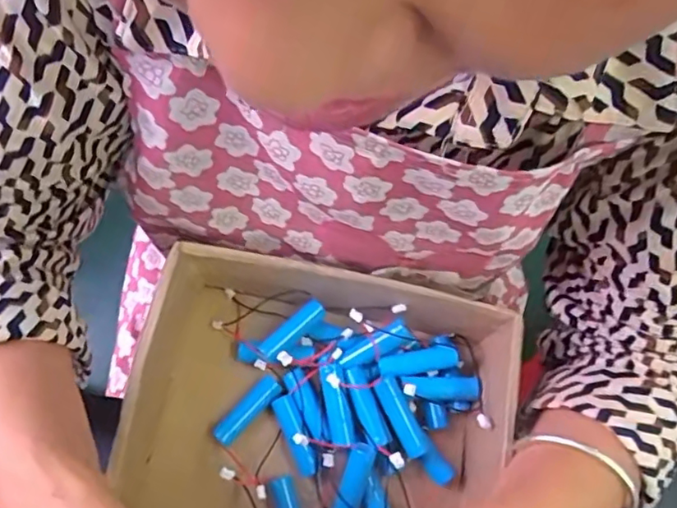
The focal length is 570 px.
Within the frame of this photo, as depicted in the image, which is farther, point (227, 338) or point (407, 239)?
point (227, 338)

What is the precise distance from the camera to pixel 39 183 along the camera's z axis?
0.933 feet

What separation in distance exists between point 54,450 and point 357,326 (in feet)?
0.654

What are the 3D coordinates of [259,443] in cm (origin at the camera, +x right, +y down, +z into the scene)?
(-4.9, 11.6, 34.8)

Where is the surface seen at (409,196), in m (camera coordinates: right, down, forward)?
(0.033, -0.027, 0.271)

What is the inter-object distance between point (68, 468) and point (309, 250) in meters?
0.179

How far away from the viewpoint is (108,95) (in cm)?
26.8

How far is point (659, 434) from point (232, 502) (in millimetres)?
237

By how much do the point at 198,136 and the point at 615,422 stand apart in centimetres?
25.0

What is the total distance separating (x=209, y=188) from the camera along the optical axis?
1.015 feet

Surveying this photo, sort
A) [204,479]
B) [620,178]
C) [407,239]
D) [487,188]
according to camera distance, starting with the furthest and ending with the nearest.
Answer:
1. [204,479]
2. [407,239]
3. [620,178]
4. [487,188]

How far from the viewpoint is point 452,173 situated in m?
0.245

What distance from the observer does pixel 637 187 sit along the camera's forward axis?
26.9 centimetres

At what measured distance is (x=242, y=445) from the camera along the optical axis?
1.138ft

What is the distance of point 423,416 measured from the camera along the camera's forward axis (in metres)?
0.362

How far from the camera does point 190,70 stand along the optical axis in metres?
0.244

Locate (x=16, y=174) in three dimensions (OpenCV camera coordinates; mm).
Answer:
(-159, -39, 273)

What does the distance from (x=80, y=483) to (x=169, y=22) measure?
177 mm

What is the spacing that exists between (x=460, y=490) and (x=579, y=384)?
10.0 centimetres

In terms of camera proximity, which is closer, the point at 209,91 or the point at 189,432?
the point at 209,91

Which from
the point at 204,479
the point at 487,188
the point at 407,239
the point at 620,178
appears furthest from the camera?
the point at 204,479

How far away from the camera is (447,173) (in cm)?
24.5

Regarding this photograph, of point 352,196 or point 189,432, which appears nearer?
point 352,196
